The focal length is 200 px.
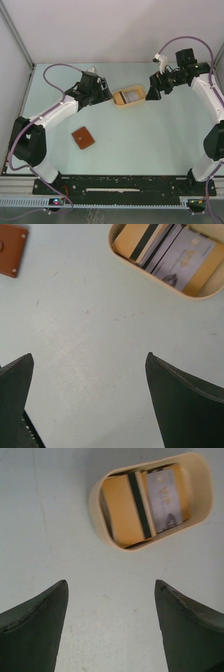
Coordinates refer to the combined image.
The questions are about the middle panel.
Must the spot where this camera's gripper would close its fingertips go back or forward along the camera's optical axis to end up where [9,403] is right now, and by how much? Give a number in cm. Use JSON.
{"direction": "back", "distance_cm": 4.9}

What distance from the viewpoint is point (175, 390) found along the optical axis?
0.101 metres

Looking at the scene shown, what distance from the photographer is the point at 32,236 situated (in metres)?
0.405

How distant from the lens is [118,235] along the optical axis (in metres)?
0.323

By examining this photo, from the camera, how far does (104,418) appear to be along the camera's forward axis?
14.92 inches

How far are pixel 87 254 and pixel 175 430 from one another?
1.138 feet

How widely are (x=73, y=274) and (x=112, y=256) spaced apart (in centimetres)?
8.3

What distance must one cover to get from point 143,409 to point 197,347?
0.457 ft

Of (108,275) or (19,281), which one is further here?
(19,281)

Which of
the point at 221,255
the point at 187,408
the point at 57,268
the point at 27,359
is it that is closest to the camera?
the point at 187,408

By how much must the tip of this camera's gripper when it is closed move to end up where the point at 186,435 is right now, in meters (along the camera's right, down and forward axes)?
(0.050, 0.026, -0.058)

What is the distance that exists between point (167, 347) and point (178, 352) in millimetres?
18

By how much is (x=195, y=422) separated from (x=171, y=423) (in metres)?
0.025

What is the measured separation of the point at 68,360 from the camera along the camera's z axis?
1.293 ft

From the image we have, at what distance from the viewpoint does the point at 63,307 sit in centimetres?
39.2

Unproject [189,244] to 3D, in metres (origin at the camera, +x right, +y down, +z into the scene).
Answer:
(0.116, -0.139, 0.316)

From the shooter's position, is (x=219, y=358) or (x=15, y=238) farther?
(x=15, y=238)

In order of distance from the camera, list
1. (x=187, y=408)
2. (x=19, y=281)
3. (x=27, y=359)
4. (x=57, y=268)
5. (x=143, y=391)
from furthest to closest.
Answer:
(x=19, y=281)
(x=57, y=268)
(x=143, y=391)
(x=27, y=359)
(x=187, y=408)

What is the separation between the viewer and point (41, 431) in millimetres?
418

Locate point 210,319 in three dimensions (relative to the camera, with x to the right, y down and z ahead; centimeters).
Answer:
(15.1, -2.6, 32.6)

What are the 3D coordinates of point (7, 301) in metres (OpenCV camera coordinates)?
(-0.235, -0.078, 0.430)

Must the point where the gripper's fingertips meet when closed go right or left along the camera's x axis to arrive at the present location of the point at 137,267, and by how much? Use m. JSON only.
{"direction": "right", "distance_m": 0.055}

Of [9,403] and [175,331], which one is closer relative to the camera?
[9,403]

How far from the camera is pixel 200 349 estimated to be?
13.06 inches

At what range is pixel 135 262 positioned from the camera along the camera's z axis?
31.6 cm

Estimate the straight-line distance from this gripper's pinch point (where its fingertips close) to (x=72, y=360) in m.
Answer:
0.254

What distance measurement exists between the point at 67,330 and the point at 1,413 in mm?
309
